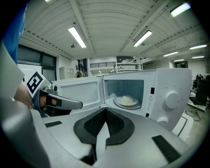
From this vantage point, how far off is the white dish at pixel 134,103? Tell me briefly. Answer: Maybe 28 cm.
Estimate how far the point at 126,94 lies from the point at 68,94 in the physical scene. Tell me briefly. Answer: Best guess: 52 cm.
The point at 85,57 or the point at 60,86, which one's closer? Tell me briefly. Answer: That's the point at 60,86.
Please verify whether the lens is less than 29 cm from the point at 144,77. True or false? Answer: true
